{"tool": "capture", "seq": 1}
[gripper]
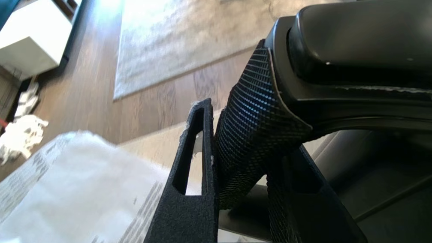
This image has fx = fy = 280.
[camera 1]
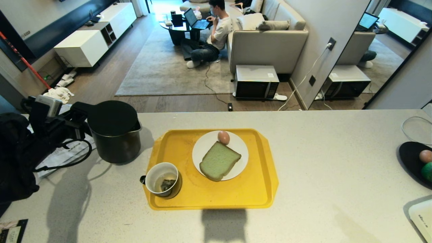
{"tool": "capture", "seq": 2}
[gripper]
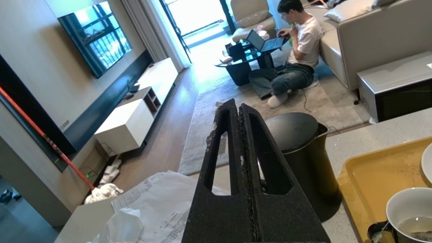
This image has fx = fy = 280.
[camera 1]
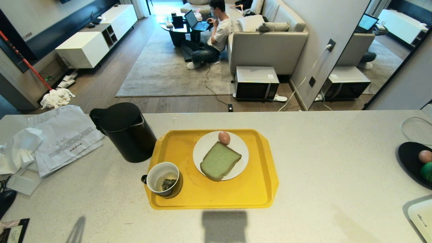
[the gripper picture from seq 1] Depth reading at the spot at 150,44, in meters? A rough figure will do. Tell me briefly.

Looks like 2.2 meters.

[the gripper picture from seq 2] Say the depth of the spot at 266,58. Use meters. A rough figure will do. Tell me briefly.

3.1 meters.

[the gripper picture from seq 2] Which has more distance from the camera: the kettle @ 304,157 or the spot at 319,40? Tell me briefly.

Farther: the spot at 319,40

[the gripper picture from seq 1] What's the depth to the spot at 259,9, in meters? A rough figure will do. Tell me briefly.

It's about 2.0 meters away.

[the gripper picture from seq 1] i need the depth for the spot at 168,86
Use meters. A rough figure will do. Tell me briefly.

Somewhere near 1.9 meters.

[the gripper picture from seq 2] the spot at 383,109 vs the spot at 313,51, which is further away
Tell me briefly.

The spot at 313,51, I'd say.

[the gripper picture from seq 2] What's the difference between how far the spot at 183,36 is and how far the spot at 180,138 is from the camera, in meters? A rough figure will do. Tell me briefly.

Something like 2.1 meters.

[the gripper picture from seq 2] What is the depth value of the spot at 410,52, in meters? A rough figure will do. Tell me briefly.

It's 2.0 meters away.

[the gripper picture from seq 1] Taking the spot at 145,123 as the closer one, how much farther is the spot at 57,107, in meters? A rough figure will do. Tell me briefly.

0.4 meters behind.

